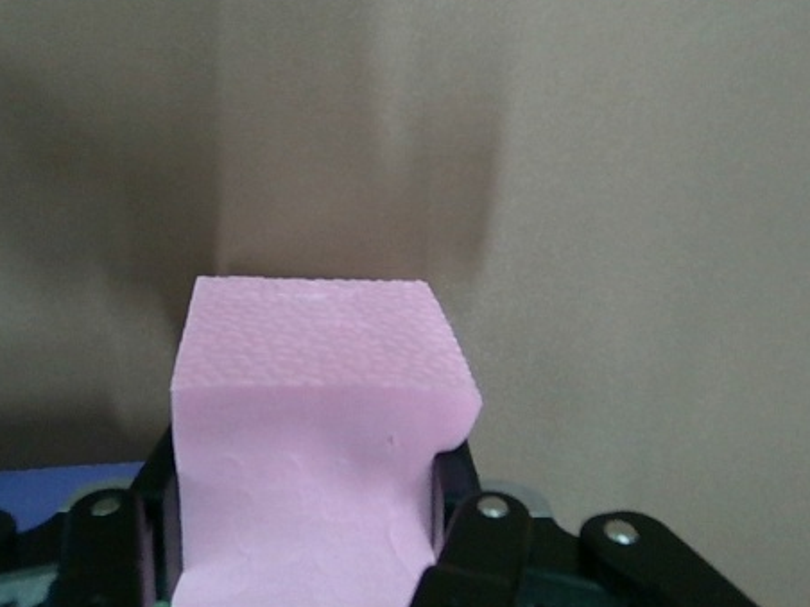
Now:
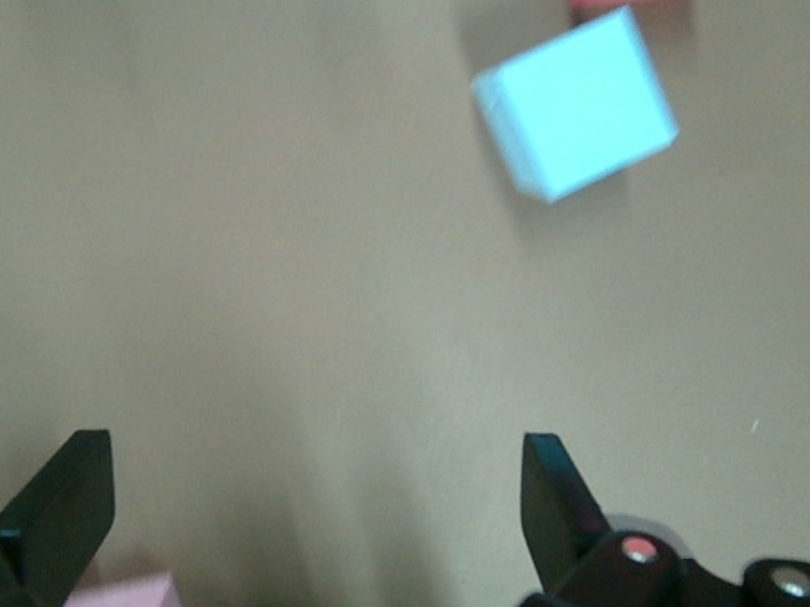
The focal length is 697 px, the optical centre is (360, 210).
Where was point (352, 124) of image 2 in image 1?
out of view
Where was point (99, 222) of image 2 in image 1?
out of view
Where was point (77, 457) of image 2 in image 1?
on the gripper
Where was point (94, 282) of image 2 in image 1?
out of view
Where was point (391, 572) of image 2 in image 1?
[777, 394]
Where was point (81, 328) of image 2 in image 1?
out of view
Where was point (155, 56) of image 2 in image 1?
out of view
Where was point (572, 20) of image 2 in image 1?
out of view
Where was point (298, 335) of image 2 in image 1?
out of view
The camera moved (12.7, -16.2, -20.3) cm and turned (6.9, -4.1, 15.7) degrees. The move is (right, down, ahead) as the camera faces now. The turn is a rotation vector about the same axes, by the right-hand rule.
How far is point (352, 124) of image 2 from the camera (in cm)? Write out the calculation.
Match in image 1: out of view, so can't triangulate
Depth by eye ~ 35.5 cm
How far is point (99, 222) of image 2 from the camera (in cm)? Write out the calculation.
Match in image 1: out of view, so can't triangulate
Depth by eye ~ 36.0 cm
